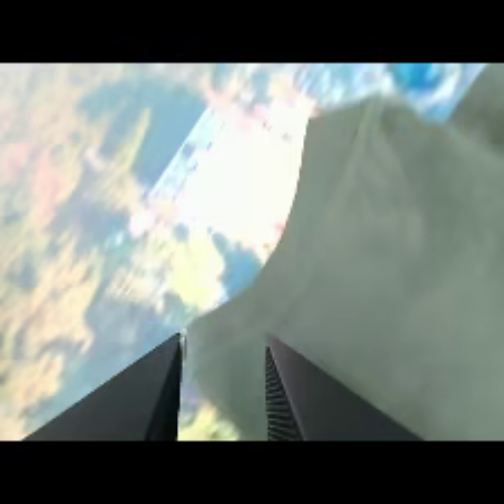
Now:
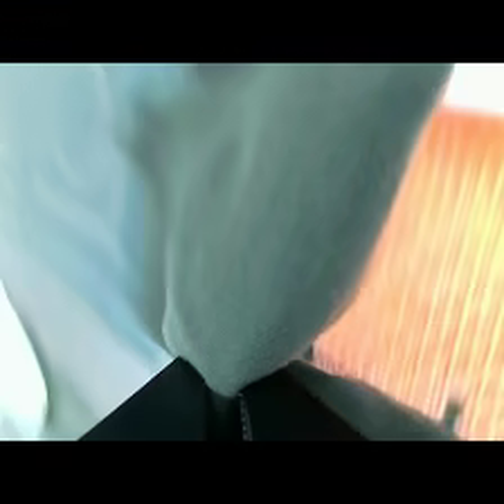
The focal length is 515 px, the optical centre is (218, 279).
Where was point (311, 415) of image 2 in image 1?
on the gripper
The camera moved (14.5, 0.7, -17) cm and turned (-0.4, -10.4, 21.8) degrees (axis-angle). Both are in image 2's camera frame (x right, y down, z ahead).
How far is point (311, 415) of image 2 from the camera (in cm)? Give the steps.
Match in image 1: it moves with the camera, so can't triangulate
Estimated depth ≈ 13.2 cm
